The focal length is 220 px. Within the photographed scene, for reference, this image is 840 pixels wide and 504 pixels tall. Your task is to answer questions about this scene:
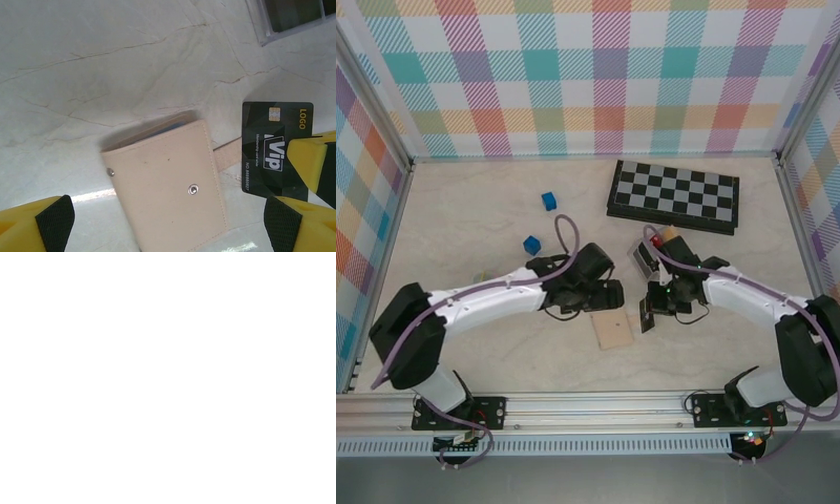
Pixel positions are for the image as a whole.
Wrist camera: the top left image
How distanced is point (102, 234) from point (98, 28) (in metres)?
0.151

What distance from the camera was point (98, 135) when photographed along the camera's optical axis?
157 millimetres

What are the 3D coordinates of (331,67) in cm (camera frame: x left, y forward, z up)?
(-16.9, 22.5, 6.0)

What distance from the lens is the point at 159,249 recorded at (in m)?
0.178

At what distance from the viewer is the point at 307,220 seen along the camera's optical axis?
0.221 feet

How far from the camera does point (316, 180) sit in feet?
0.464

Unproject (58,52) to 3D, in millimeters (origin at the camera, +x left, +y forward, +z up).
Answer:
(71, 140, 47)

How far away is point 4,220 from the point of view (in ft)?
0.225

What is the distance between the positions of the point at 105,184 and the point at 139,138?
0.141 ft

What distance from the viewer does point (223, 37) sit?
0.178 metres

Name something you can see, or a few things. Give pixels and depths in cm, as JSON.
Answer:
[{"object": "card holder", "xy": [165, 197], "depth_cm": 16.7}, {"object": "black card", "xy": [274, 147], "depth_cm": 18.0}]

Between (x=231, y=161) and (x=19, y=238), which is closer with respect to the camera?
(x=19, y=238)

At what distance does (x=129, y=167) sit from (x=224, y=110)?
94 mm

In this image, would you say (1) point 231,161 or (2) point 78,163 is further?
(1) point 231,161

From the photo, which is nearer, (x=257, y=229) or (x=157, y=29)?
(x=157, y=29)

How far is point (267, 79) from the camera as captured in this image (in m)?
0.200

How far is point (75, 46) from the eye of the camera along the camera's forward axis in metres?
0.143

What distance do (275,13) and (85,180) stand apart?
0.645ft
